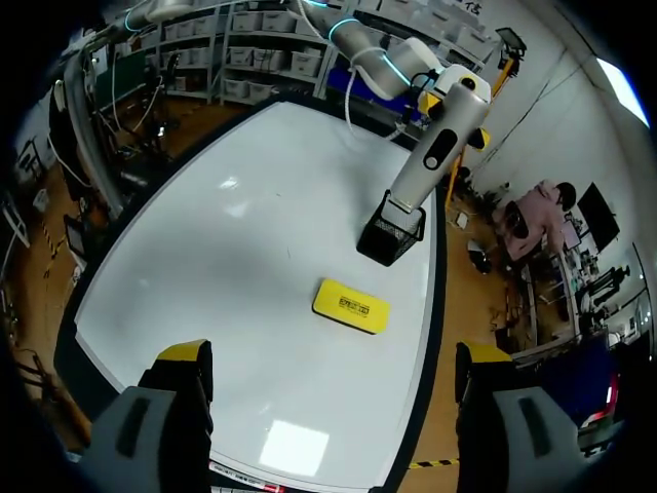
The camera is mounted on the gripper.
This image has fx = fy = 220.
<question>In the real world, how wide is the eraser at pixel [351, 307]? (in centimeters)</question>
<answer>It's about 5.3 cm across.</answer>
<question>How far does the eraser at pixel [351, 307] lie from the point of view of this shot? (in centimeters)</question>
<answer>About 30.0 cm from the camera.</answer>
